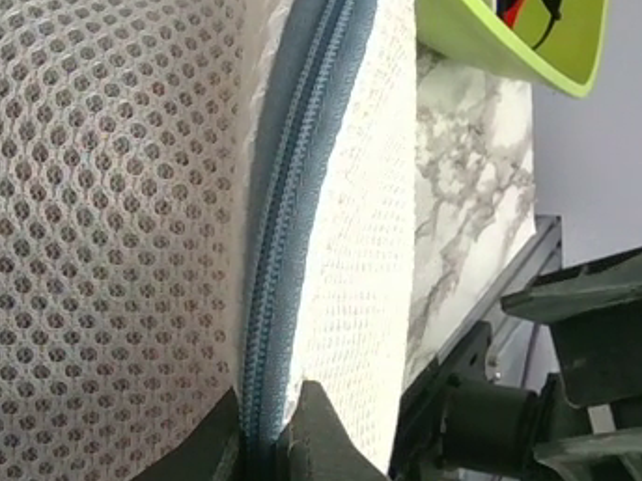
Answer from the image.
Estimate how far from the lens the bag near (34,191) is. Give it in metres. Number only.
0.132
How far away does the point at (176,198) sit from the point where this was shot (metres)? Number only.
0.131
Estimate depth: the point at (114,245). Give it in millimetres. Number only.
131
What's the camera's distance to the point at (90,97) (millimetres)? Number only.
133
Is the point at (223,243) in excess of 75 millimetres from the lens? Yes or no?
yes
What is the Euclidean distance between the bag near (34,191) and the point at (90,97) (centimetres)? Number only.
1.8
